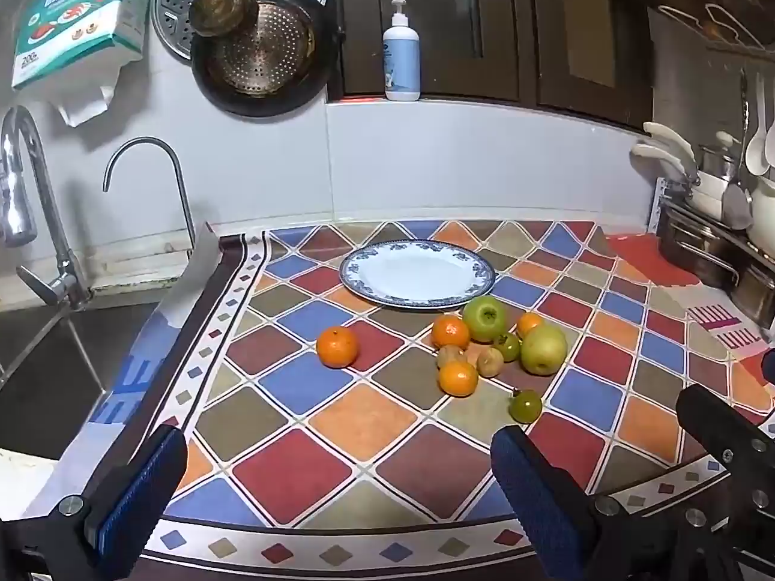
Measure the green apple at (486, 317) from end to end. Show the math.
Physical size ≈ 5.0 cm
Edge pixels: (476, 297), (497, 340)
Size in pixels = √((497 − 476)² + (340 − 297)²) = 48 px
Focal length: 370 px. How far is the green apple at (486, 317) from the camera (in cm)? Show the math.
Depth = focal length × physical size / size in pixels = 370 × 5.0 / 48 = 38.5 cm
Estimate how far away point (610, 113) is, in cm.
54.7
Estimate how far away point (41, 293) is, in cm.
48.8
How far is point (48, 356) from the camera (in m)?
0.453
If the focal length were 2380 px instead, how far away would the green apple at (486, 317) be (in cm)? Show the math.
Depth = focal length × physical size / size in pixels = 2380 × 5.0 / 48 = 247.9 cm
